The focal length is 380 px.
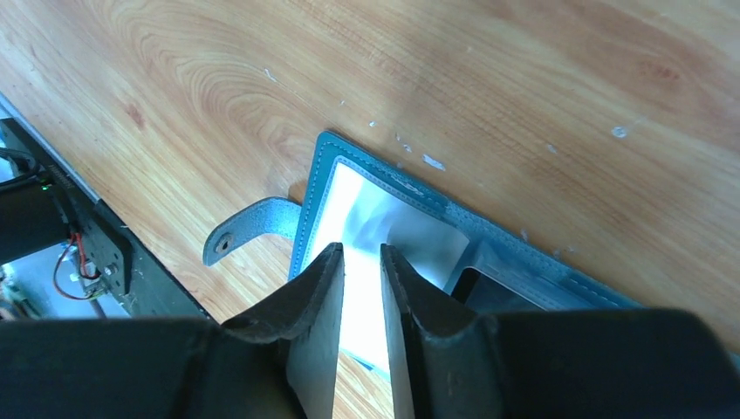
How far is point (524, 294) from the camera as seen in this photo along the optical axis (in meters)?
0.113

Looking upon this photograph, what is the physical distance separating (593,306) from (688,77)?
6.8 cm

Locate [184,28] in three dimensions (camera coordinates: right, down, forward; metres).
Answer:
(-0.085, -0.084, 0.174)

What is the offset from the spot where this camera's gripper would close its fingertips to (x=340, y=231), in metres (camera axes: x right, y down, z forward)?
(-0.005, -0.008, 0.011)

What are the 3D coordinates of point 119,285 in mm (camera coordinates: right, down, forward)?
(-226, 72, 339)

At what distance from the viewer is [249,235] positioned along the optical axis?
0.175 meters

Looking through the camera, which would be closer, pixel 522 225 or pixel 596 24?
pixel 596 24

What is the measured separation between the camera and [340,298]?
0.477 feet

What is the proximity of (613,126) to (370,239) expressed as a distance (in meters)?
0.091

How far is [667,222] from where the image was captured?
0.319 ft

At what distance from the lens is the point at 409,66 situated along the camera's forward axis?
0.121m

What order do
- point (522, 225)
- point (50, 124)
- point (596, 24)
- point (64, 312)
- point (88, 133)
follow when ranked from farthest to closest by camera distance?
1. point (64, 312)
2. point (50, 124)
3. point (88, 133)
4. point (522, 225)
5. point (596, 24)

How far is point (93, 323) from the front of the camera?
3.4cm

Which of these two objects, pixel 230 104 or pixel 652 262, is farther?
pixel 230 104

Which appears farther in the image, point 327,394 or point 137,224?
point 137,224

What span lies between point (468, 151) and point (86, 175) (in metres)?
0.330

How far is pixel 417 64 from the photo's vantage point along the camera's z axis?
0.119 m

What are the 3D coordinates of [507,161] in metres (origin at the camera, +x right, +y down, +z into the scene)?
(0.043, -0.014, 0.115)

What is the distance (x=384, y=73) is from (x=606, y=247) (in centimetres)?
8.7

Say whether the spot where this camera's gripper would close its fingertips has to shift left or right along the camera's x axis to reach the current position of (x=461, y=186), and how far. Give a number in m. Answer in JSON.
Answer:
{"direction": "right", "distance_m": 0.038}

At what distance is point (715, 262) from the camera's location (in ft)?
0.312

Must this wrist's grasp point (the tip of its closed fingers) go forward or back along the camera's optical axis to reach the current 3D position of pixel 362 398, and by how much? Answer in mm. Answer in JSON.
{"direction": "forward", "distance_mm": 58}

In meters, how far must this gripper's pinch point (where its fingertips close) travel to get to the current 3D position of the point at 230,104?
0.092

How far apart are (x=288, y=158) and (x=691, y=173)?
0.139 meters

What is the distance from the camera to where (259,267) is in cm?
21.6

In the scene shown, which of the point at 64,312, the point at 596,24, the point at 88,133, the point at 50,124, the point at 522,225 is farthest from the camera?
the point at 64,312

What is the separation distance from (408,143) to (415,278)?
2.00 inches
